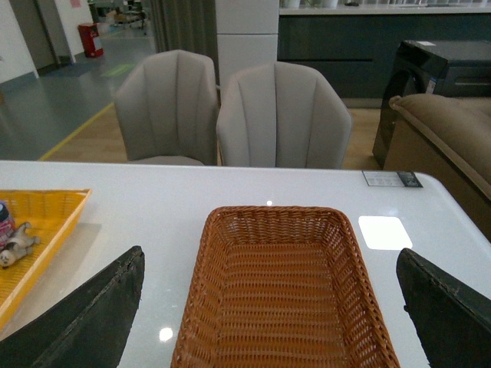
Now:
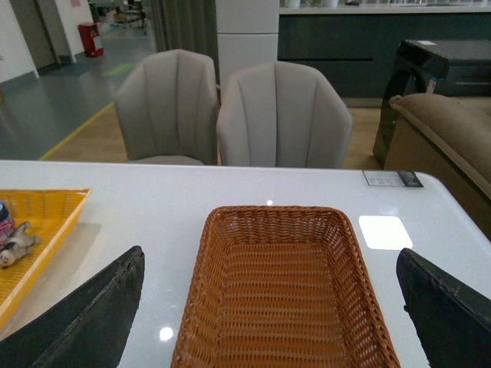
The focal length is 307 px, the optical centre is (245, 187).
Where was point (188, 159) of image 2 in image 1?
[188, 160]
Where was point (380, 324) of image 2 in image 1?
[380, 324]
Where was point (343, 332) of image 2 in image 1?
[342, 332]
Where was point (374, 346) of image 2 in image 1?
[373, 346]
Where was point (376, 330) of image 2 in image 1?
[375, 329]
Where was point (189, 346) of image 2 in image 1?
[189, 345]
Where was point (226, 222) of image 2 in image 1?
[226, 222]
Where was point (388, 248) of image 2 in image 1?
[388, 248]
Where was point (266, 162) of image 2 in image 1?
[266, 162]
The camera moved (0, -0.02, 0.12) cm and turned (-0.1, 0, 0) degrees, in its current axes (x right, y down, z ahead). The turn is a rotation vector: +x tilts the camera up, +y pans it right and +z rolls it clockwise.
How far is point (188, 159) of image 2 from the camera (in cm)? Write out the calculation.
In image 1: (188, 160)
Lens distortion: small
With the camera's turn undone = (188, 160) rotated by (0.1, 0, 0) degrees = (188, 159)
Disparity in x = 188 - 188 = 0 px, too small to triangulate
Depth: about 142.1 cm
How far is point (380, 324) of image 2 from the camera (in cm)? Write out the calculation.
In image 1: (380, 324)
Lens distortion: small
With the camera's turn undone = (380, 324) rotated by (0.1, 0, 0) degrees = (380, 323)
Disparity in y = 323 - 324 = -1 px, too small to triangulate
Depth: about 36.7 cm
